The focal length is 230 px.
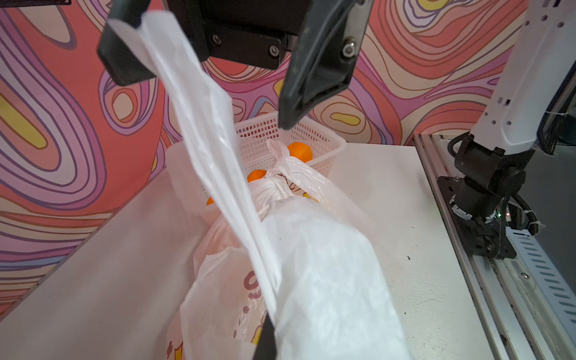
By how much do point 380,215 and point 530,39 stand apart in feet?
1.015

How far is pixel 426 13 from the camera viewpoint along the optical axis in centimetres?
53.6

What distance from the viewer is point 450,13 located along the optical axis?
52.9cm

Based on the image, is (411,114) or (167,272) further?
(411,114)

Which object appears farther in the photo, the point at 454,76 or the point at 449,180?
the point at 454,76

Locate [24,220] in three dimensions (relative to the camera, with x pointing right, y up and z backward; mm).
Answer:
(-478, -69, -390)

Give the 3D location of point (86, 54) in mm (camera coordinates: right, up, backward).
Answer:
(-435, 252, -473)

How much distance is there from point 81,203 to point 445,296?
2.325ft

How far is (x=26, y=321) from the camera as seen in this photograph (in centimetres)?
33.8

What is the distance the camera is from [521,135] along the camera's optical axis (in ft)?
1.095

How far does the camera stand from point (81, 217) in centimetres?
47.8

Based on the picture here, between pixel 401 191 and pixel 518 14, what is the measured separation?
17.24 inches

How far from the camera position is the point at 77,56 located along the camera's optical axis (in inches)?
18.02

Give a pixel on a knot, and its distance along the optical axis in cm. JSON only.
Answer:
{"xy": [274, 186], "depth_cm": 30.6}

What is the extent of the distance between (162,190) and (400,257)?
1.839ft

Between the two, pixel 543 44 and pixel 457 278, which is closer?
pixel 543 44

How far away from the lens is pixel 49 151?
421mm

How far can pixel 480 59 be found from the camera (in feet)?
1.856
